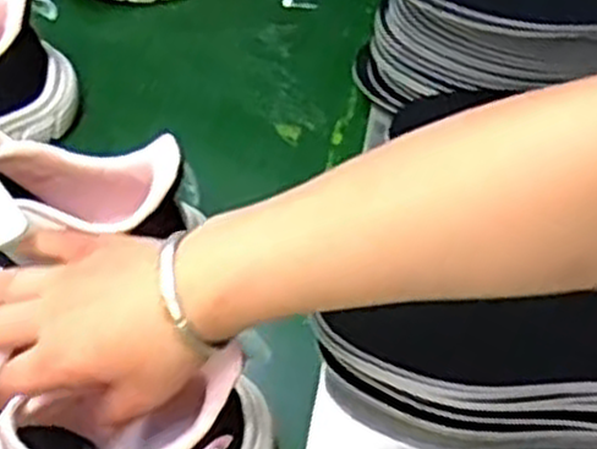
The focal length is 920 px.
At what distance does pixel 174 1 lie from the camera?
0.74 m

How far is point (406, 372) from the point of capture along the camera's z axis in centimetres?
47.5

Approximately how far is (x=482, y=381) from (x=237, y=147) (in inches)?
10.32

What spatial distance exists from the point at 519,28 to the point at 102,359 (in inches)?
11.60

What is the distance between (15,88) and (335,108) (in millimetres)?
224

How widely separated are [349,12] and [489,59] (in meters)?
0.19

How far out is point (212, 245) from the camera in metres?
0.38

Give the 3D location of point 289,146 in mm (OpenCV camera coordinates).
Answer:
(-6, -56, 652)

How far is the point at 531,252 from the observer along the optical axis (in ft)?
1.05

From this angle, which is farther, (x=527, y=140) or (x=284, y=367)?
(x=284, y=367)

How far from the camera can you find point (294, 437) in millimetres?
514

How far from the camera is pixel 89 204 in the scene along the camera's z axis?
55.1 cm

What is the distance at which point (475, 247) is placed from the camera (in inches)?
12.86

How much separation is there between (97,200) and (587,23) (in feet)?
0.99

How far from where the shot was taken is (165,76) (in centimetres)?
68.9

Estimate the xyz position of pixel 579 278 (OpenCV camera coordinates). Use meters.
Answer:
(0.100, 0.019, 0.326)

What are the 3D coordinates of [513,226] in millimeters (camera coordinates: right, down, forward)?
(74, 1, 316)

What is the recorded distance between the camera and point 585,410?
1.603 ft

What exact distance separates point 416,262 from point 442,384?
0.15m
